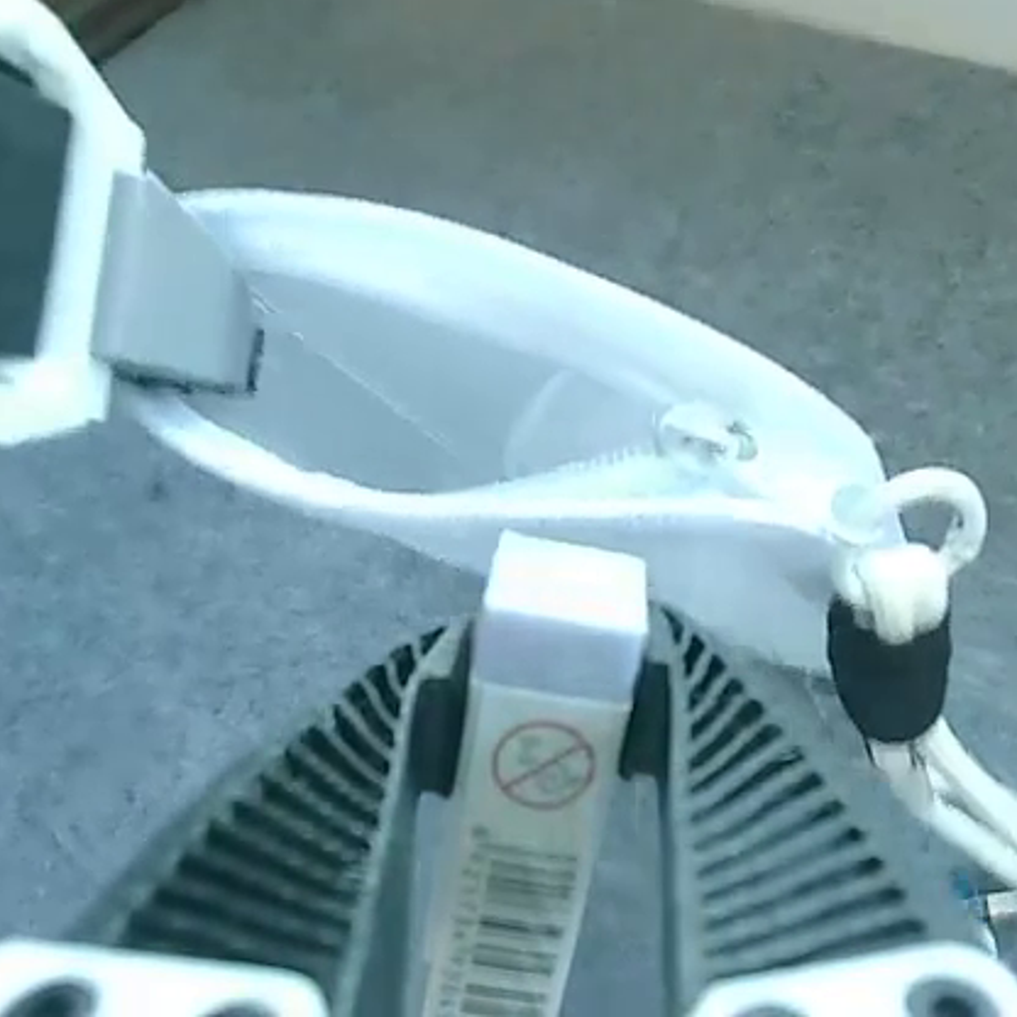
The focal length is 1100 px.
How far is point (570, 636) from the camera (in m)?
0.117
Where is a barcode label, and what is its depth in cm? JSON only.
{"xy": [519, 937], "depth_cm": 13.3}
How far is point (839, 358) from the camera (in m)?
0.404
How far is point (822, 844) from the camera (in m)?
0.092
